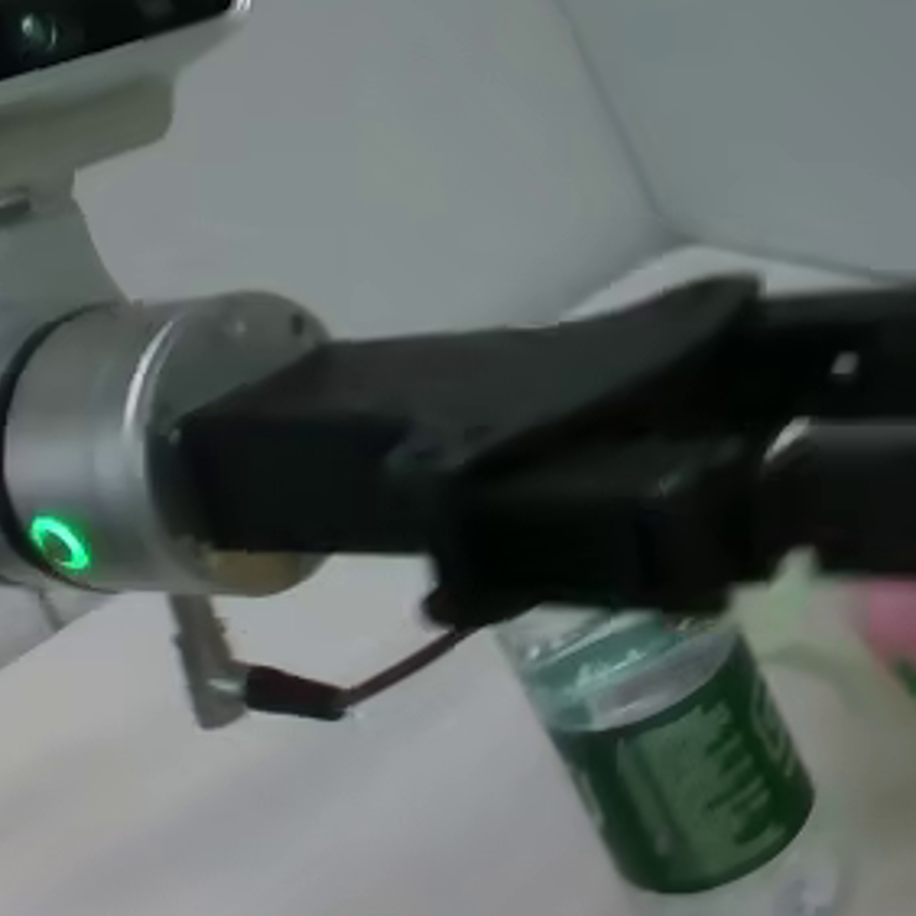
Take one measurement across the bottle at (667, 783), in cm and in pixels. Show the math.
Real size ≈ 5.7 cm
Opposite edges: (593, 821), (785, 725)
Apparent size = √((785 - 593)² + (821 - 725)²) = 215 px
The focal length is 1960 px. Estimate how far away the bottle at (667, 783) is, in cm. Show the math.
Distance = focal length · real size / apparent size = 1960 · 5.7 / 215 = 52.0 cm
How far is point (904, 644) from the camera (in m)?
0.560
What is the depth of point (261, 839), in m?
0.693
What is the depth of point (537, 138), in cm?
103.7
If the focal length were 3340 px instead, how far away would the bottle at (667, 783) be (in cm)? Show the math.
Distance = focal length · real size / apparent size = 3340 · 5.7 / 215 = 88.5 cm
